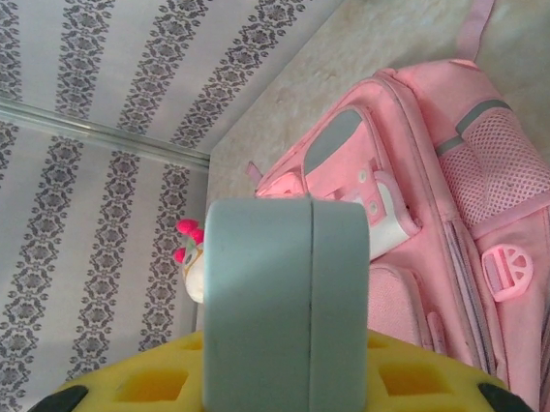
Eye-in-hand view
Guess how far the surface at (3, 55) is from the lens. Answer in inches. Roughly 28.0 in from the viewpoint.
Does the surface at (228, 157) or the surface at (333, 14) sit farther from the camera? The surface at (228, 157), I'd say.
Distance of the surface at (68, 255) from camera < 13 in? No.
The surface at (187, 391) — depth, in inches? Somewhere near 2.5 in.
